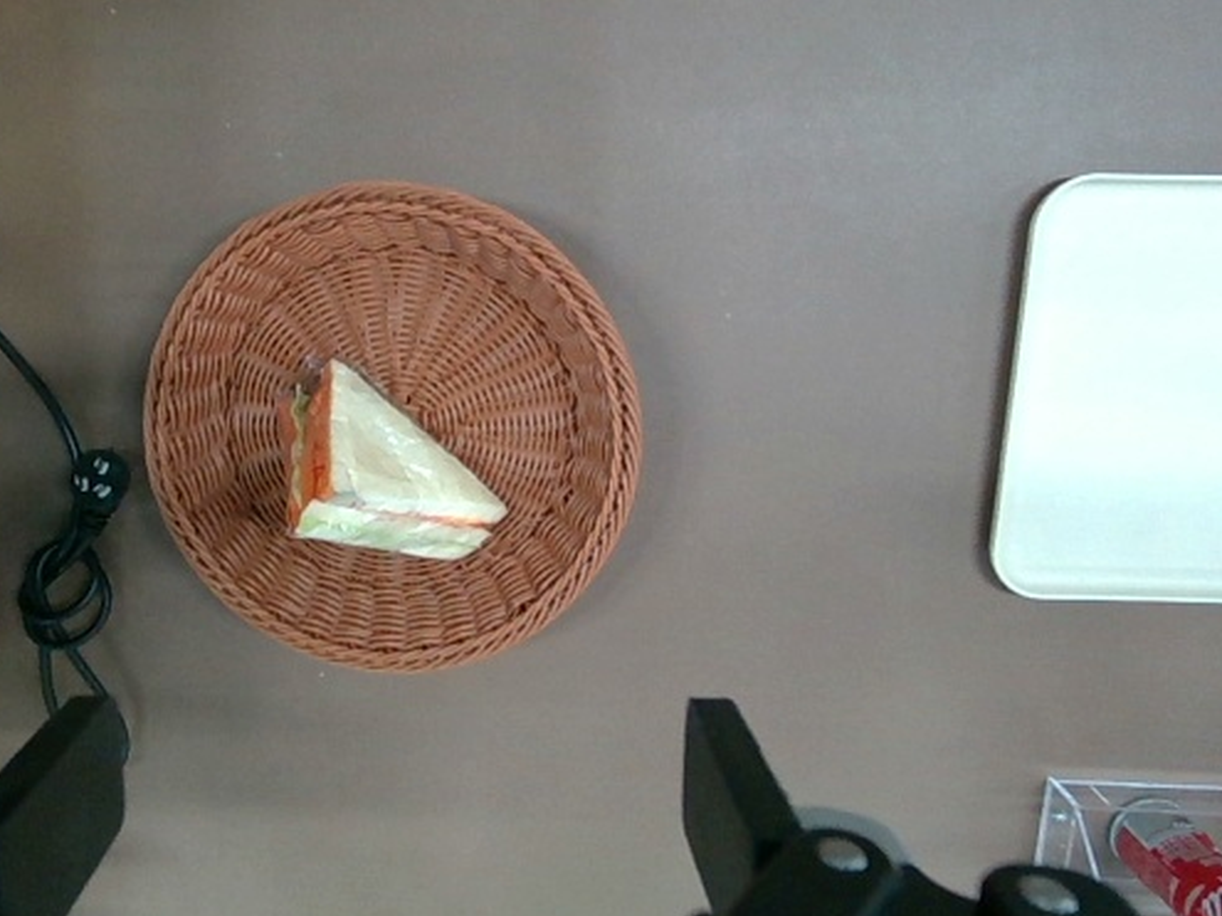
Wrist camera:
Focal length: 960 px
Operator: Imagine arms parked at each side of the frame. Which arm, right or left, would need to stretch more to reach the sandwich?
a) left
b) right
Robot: b)
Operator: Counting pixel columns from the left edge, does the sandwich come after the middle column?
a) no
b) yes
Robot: a)
